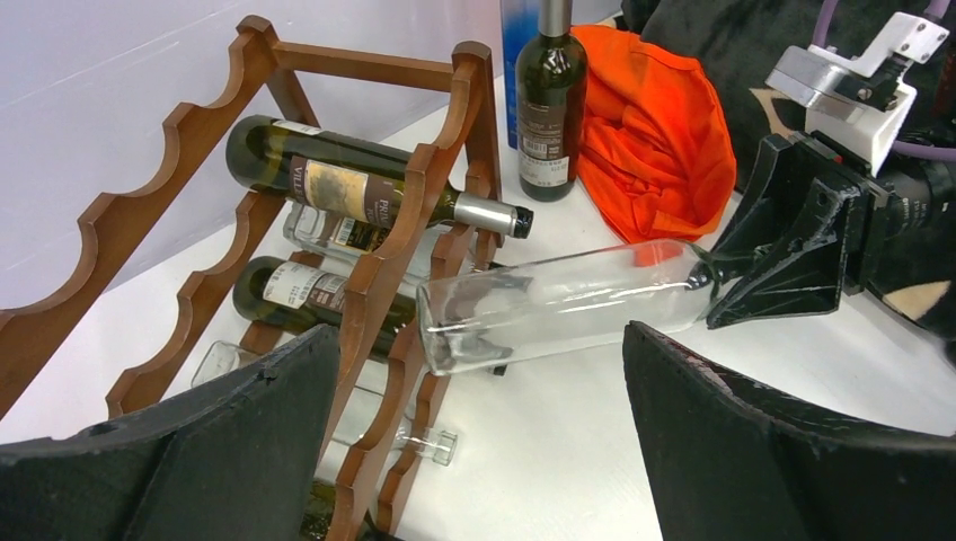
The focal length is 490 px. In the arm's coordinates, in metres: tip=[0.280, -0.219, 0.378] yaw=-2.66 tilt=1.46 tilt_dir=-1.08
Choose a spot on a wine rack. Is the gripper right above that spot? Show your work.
Wine rack: at (117, 220)
Spot straight below the gripper: (516, 503)
Offset right in the picture ≈ -0.268 m
Offset up in the picture ≈ 0.152 m
Picture right, in the arm's axes = (cos(yaw), sin(yaw)) = (cos(-2.66), sin(-2.66)) = (-0.886, -0.463)
Picture up, in the arm's axes = (-sin(yaw), cos(yaw)) = (0.463, -0.886)
Move = offset right · picture right + offset up · picture up = -0.268 · (-0.886, -0.463) + 0.152 · (0.463, -0.886) = (0.308, -0.011) m
Target = tip + move = (0.280, -0.219) + (0.308, -0.011) = (0.588, -0.230) m
Length of the move = √(0.308² + (-0.011)²) = 0.308 m
Lined up (within 0.02 m)? 0.308 ≥ 0.02, so no
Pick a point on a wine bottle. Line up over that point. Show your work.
Wine bottle: at (286, 293)
Spot straight below the gripper: (516, 503)
Offset right in the picture ≈ -0.219 m
Offset up in the picture ≈ 0.182 m
Picture right, in the arm's axes = (cos(yaw), sin(yaw)) = (cos(-2.66), sin(-2.66)) = (-0.886, -0.463)
Picture up, in the arm's axes = (-sin(yaw), cos(yaw)) = (0.463, -0.886)
Move = offset right · picture right + offset up · picture up = -0.219 · (-0.886, -0.463) + 0.182 · (0.463, -0.886) = (0.278, -0.060) m
Target = tip + move = (0.280, -0.219) + (0.278, -0.060) = (0.558, -0.279) m
Length of the move = √(0.278² + (-0.060)²) = 0.284 m
Lined up before the move (within 0.02 m)? 0.284 ≥ 0.02, so no
